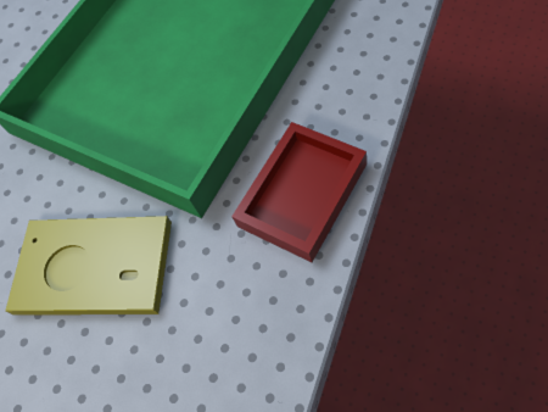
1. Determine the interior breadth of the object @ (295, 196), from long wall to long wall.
~2.0 inches
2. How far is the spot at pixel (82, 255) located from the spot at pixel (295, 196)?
~6.6 inches
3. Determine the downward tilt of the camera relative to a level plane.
~62°
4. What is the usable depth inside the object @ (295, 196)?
~0.5 inches
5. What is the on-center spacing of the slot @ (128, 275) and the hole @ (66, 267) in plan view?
~2.0 inches
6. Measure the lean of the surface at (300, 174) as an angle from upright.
~90°
